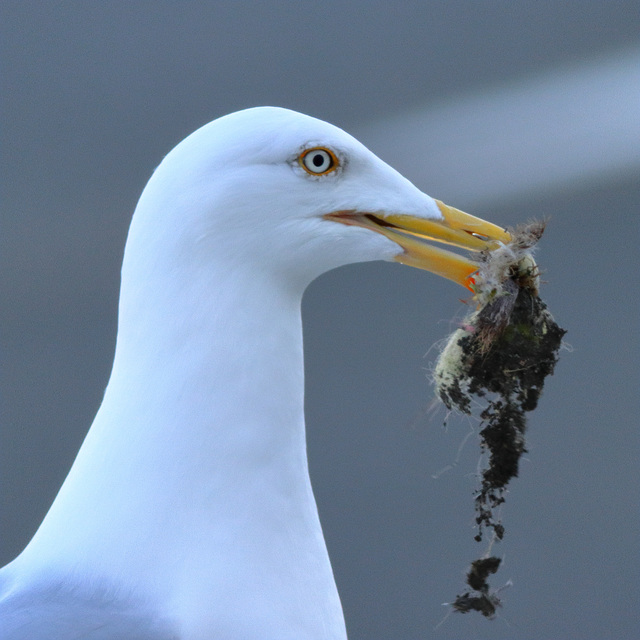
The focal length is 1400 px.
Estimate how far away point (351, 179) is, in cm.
47.3
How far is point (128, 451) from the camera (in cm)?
44.4
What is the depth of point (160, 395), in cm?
44.5
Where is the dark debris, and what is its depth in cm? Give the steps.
Position in the image: (500, 382)
Opposite edges: (476, 610), (515, 232)
Size in pixels = √((515 − 476)² + (610 − 232)²) = 380 px
True size ≈ 13.0 cm
Distance from the camera = focal length × true size / size in pixels = 1400 × 13.0 / 380 = 47.9 cm
